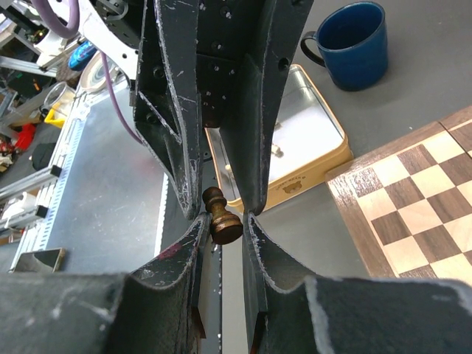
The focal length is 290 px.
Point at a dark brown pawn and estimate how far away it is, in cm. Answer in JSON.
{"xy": [221, 217], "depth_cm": 13.0}
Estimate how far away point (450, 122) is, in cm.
32.4
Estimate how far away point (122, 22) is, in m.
0.24
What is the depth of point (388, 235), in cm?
30.6
